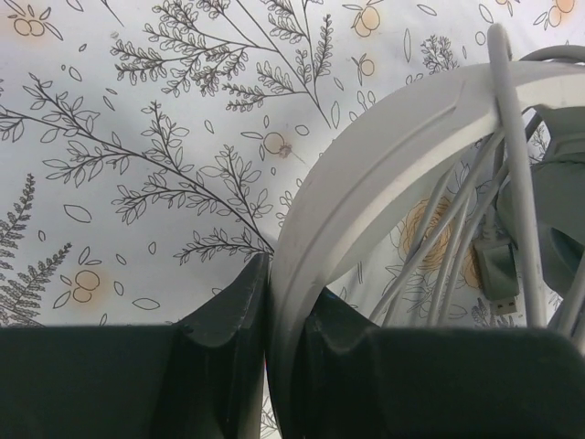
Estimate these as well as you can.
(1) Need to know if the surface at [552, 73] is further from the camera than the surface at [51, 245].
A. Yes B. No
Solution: B
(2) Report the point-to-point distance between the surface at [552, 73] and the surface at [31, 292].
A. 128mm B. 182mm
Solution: B
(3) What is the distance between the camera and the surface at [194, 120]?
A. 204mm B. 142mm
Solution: B
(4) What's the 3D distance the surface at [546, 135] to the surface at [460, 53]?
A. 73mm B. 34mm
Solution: A
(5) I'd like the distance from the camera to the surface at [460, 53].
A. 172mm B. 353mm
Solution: A
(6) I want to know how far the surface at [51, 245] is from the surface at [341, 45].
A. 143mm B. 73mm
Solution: A
